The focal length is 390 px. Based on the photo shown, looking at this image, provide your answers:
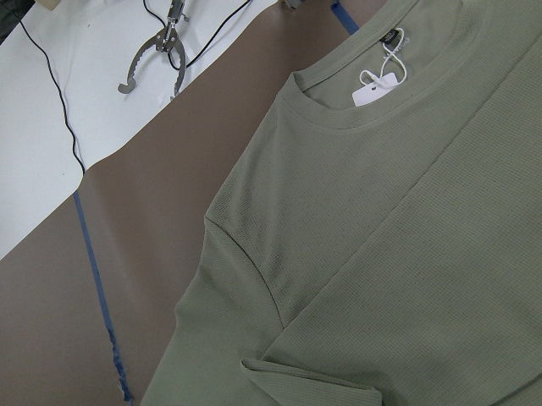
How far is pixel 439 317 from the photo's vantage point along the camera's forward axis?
0.922 ft

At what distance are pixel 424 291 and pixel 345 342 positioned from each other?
0.07 meters

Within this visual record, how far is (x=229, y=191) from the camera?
15.84 inches

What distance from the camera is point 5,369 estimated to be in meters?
0.52

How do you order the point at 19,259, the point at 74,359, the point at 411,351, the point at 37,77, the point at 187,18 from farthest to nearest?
1. the point at 37,77
2. the point at 187,18
3. the point at 19,259
4. the point at 74,359
5. the point at 411,351

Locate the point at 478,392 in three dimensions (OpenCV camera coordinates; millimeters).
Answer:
(138, 127, 260)

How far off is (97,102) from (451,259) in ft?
2.23

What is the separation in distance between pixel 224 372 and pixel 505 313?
0.782ft

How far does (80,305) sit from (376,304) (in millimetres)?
362

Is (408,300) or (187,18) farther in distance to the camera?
(187,18)

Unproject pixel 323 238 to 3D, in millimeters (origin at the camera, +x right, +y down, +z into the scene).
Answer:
(44, 32, 340)

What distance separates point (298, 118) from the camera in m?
0.38

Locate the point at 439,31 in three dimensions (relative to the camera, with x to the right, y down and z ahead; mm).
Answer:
(142, -144, 330)

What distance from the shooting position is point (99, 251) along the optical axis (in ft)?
1.58

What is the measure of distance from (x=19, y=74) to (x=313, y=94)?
2.785 feet

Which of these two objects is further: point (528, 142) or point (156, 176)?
point (156, 176)

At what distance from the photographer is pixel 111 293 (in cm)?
45.7

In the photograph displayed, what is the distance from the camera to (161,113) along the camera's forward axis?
480 millimetres

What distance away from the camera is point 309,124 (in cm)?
37.3

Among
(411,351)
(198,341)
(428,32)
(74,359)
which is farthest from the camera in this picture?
(74,359)

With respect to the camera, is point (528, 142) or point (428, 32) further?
point (428, 32)

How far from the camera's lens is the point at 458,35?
0.32 m

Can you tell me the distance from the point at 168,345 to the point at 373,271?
0.742ft
